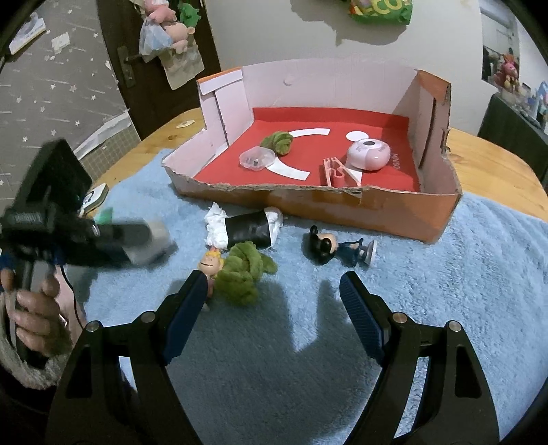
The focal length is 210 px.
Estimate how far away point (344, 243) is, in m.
0.146
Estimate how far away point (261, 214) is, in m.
0.170
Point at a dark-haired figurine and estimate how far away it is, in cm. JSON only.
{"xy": [324, 248], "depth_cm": 14.3}
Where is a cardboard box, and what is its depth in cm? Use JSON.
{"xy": [355, 82], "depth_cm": 23.9}
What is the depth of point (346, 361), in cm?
10.1
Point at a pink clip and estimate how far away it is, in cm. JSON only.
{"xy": [337, 175], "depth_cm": 19.4}
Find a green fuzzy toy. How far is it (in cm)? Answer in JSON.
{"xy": [246, 265], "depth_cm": 14.0}
